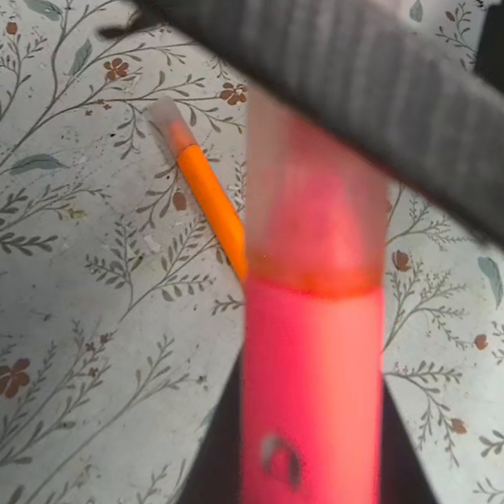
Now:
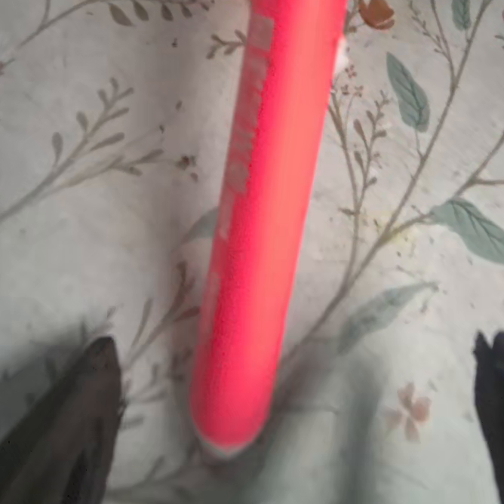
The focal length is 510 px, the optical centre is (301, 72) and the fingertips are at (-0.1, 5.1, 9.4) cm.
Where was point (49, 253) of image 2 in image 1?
[136, 436]
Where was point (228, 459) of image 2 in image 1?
out of view
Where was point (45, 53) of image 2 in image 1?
[131, 324]
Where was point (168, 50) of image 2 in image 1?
[192, 313]
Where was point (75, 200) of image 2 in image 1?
[147, 406]
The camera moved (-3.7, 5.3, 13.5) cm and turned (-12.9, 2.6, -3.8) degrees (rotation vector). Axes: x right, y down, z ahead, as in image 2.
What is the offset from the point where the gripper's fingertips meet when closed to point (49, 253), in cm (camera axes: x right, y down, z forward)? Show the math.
Match in image 1: (136, 436)
Lens distortion: small
Corrected for the turn = (136, 436) rotated by (12.9, -2.6, 3.8) degrees = (113, 278)
Shift in x = 113 - 49 = 64 px
Pixels from centre = 113 - 301 = -188 px
Depth = (focal length × move right - pixels from centre × move ahead) / shift = (510 × (-3.7) - (-188) × 13.5) / 64 = (-1887 - (-2538)) / 64 = 651 / 64 = 10.2 cm
Right of the camera ≈ -5.1 cm
Down from the camera ≈ 3.4 cm
From the fingertips = (right, down, depth) - fingertips = (-5.1, 3.4, 10.2) - (-0.1, 5.1, 9.4) = (-5.0, -1.7, 0.8) cm
Between the fingers? no
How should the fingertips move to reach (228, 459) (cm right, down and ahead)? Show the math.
Match in image 1: out of view, so can't triangulate
Depth ≈ 10.0 cm
Right of the camera ≈ -1.4 cm
Down from the camera ≈ 7.1 cm
From the fingertips = (right, down, depth) - fingertips = (-1.4, 7.1, 10.0) - (-0.1, 5.1, 9.4) = (-1.3, 2.0, 0.6) cm
Between the fingers? no
